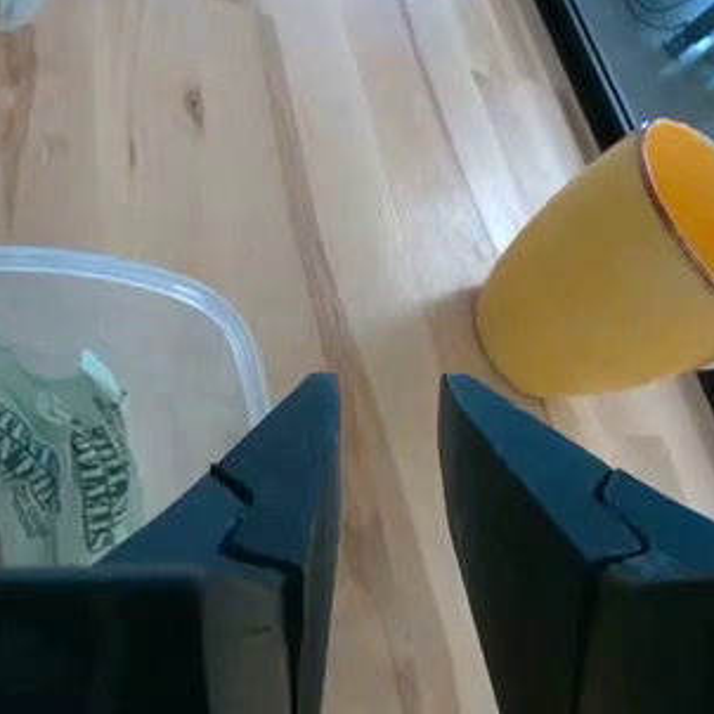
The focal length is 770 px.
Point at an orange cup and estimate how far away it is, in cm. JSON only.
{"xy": [646, 287], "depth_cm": 25.5}
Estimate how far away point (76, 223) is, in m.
0.248
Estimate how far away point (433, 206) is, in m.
0.355
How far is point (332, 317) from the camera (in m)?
0.287
